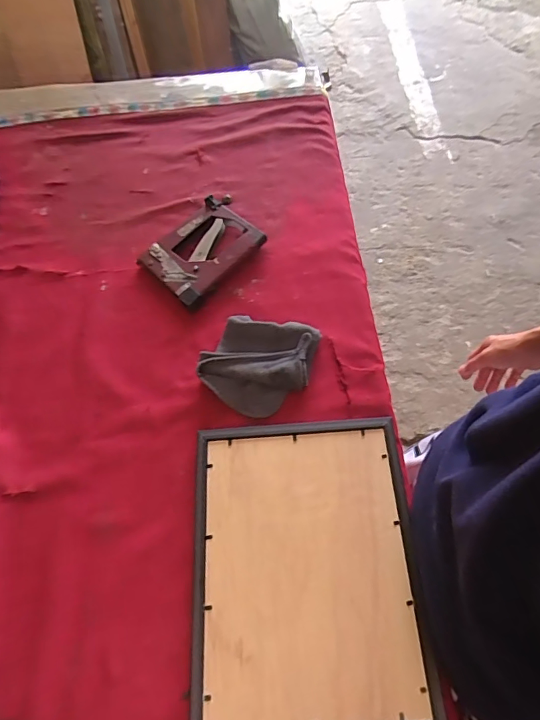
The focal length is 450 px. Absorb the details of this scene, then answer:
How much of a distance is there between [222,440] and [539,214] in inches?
70.98

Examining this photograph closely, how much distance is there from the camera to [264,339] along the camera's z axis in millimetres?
610

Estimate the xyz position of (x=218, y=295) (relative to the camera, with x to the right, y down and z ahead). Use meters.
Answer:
(-0.074, -0.098, 0.665)

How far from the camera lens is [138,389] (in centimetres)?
61.7

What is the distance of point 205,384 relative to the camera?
59.3 centimetres

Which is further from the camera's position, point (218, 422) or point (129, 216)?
point (129, 216)

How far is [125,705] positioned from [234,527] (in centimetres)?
18.8

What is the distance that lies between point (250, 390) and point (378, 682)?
1.096 ft

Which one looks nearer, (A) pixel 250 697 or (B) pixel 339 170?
(A) pixel 250 697

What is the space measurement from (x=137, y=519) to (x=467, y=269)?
151.2cm

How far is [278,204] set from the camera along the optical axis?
0.735 meters

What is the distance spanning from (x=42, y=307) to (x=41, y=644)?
1.385 ft

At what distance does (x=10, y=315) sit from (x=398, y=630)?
64.2cm

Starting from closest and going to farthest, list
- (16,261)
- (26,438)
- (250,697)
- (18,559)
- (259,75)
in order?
(250,697)
(18,559)
(26,438)
(16,261)
(259,75)

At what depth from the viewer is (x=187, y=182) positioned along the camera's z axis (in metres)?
0.784

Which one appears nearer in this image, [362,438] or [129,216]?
[362,438]

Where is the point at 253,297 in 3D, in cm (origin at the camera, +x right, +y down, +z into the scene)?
(-2.3, -9.6, 66.8)

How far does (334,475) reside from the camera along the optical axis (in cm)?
54.0

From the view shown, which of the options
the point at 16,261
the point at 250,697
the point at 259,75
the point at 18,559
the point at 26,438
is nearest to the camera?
the point at 250,697

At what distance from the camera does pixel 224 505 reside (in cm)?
53.2

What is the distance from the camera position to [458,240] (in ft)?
5.567

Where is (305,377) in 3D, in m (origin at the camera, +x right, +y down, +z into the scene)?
(0.048, 0.020, 0.591)

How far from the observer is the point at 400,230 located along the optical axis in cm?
174.9
